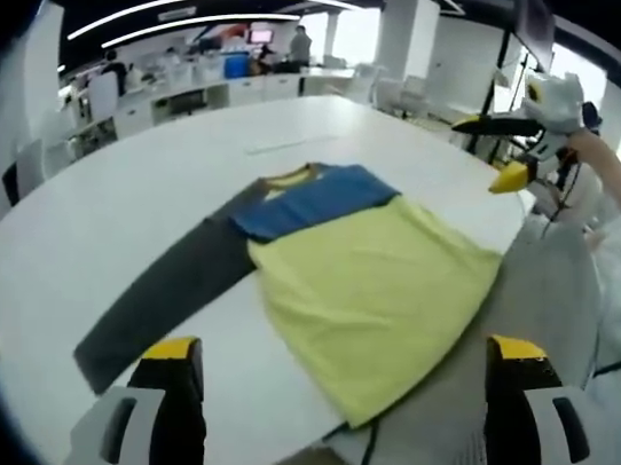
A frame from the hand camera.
Input: I'd like to know which is nearer the camera: the surface at 159,195 or the surface at 432,278.
Output: The surface at 432,278
Input: State how much farther from the camera the surface at 164,204 is than the surface at 490,131.
Output: 173 millimeters
Input: Determine whether the surface at 275,285 is located at a distance greater than 420 millimeters from the camera.
Output: Nope
Input: What is the depth value of the surface at 408,103?
Output: 3035 millimeters
Input: How much distance separates the camera from the surface at 358,219?
Output: 408 millimeters
